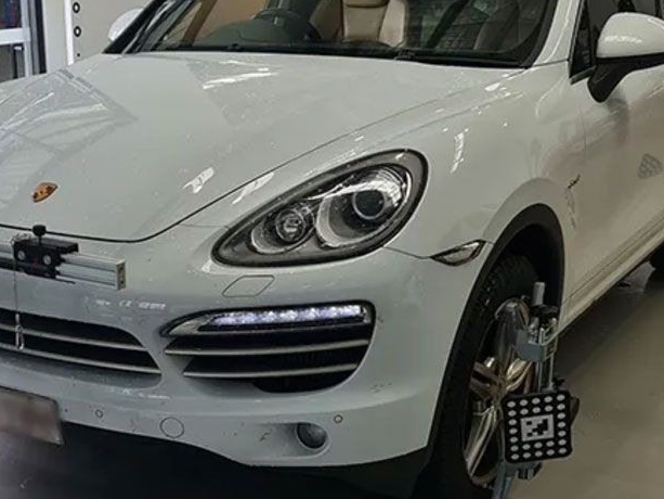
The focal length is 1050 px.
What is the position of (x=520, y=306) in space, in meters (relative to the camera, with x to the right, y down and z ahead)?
(0.41, 0.13, 2.44)

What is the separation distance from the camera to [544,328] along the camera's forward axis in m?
2.42

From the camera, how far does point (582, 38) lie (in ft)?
9.29

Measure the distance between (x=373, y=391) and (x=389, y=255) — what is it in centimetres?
25

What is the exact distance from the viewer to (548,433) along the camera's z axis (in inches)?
92.3

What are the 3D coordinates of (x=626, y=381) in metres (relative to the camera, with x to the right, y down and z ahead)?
(0.90, 0.41, 3.43)

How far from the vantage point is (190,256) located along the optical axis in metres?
1.95

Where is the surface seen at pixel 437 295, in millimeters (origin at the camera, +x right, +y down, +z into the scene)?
(196, 89, 2059)

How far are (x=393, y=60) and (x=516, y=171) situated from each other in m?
0.57

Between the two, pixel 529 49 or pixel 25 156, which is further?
pixel 529 49

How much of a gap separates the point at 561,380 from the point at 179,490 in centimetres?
94

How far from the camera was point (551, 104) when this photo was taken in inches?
101

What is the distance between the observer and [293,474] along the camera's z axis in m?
2.64

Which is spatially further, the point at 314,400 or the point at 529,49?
the point at 529,49

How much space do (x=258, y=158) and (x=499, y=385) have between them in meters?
0.77

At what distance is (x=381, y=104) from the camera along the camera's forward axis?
238 centimetres

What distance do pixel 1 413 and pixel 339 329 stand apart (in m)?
0.72

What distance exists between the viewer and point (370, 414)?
1.99 meters

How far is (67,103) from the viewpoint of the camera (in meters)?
2.56

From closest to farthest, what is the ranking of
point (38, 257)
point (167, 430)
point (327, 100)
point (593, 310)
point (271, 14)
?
point (38, 257)
point (167, 430)
point (327, 100)
point (271, 14)
point (593, 310)

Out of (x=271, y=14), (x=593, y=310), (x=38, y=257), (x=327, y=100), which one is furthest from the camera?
(x=593, y=310)

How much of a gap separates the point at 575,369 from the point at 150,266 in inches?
76.5

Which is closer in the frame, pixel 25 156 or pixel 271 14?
pixel 25 156
